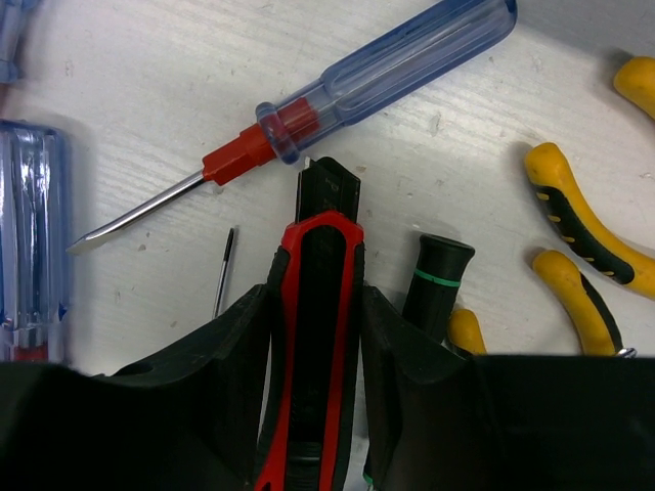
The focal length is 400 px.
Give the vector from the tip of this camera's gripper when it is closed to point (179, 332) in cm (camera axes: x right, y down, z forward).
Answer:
(-5.2, 1.5, 0.5)

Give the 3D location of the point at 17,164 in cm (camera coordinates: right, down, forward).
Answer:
(-9.7, -2.7, 12.3)

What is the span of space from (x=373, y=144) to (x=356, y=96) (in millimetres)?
20

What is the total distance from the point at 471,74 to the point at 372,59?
36 mm

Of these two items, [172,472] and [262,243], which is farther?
[262,243]

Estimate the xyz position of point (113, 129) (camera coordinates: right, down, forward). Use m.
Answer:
(-0.073, -0.041, 0.133)

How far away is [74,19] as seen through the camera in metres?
0.12

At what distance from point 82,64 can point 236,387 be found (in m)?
0.11

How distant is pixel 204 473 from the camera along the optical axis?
0.07 m

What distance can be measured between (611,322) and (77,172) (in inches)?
7.71

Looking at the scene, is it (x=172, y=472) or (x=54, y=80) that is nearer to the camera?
(x=172, y=472)

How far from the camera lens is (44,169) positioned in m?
0.13

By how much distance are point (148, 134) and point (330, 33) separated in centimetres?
6.8

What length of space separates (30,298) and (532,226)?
0.583 ft

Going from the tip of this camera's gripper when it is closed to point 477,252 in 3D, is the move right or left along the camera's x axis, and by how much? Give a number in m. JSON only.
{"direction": "right", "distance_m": 0.060}

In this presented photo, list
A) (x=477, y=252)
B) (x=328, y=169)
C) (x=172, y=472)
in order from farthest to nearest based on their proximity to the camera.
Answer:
(x=477, y=252), (x=328, y=169), (x=172, y=472)

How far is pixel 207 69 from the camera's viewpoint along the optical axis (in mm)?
128

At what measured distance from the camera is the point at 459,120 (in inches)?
5.23

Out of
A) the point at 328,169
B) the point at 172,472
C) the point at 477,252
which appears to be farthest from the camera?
the point at 477,252

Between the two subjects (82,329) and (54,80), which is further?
(82,329)

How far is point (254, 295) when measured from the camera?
133mm

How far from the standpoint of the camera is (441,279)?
133mm

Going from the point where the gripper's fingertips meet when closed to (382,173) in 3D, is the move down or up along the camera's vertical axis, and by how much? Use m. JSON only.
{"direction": "up", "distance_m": 0.043}

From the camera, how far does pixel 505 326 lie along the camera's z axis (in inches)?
6.06

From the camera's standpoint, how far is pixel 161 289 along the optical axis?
149mm

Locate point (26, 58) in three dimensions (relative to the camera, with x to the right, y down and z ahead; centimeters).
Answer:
(-9.7, -6.1, 12.6)

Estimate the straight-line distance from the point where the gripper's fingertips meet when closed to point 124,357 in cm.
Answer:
8.0
